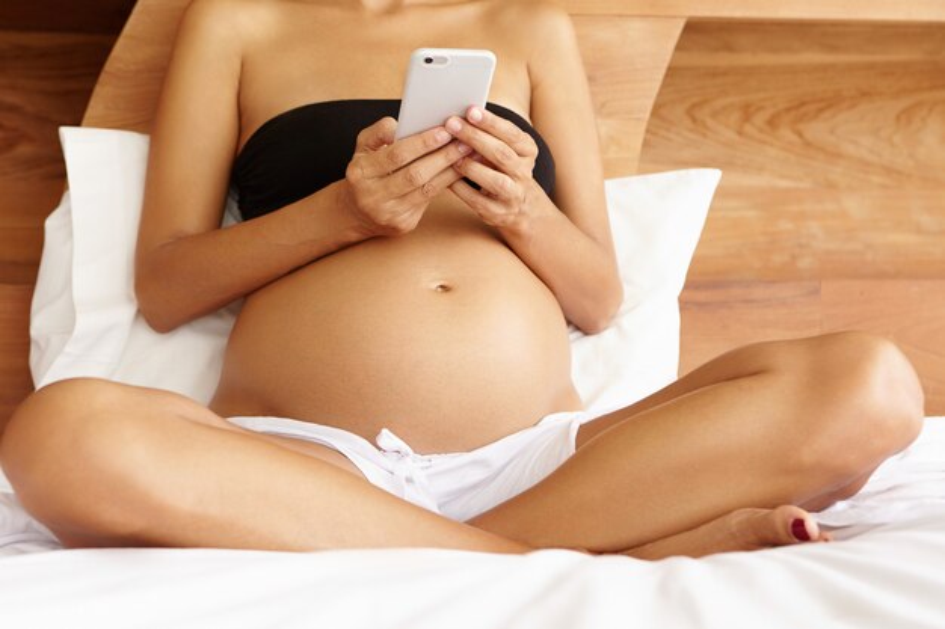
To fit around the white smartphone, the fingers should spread 0.07 m.
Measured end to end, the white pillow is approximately 0.64 m.
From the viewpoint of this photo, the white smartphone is 1.56 m away.
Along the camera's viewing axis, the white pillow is 1.82 m out.
